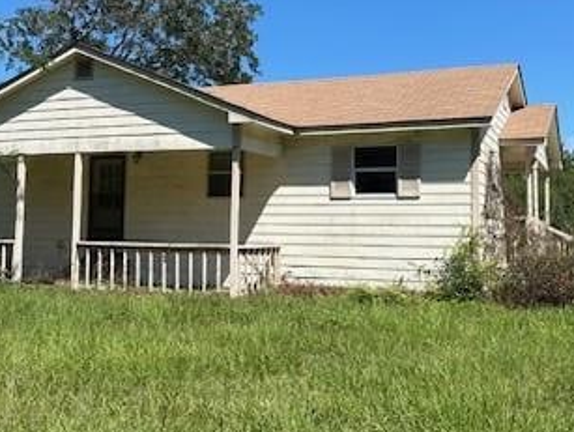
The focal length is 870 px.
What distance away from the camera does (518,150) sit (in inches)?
663

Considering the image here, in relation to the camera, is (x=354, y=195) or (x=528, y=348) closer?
(x=528, y=348)

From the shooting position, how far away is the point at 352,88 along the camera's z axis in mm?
17641

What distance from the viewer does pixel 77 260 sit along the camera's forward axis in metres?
15.3

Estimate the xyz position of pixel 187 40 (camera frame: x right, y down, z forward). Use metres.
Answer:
(-4.05, -7.20, 35.26)

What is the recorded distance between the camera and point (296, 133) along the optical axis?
50.0 feet

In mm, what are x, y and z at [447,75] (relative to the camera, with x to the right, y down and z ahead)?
(3125, -2756, 17394)

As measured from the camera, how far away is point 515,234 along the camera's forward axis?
14.8 meters

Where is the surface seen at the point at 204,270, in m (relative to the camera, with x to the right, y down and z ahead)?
(-1.38, 0.90, 14.57)

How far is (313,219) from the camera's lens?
51.0 ft

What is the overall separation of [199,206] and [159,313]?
234 inches

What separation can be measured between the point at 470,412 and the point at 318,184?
997cm

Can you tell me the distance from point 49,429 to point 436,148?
10.5 meters

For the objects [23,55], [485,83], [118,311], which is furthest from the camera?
[485,83]

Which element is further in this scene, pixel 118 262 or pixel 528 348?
pixel 118 262

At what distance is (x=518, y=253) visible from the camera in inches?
547

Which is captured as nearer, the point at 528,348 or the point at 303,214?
the point at 528,348

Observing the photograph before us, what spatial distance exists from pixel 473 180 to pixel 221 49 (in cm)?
2281

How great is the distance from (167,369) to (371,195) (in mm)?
8533

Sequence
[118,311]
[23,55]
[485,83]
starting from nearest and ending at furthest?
[118,311] < [23,55] < [485,83]

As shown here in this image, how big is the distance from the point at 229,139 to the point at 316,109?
266 centimetres

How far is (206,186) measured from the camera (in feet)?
54.3

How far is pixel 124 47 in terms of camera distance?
35281 millimetres
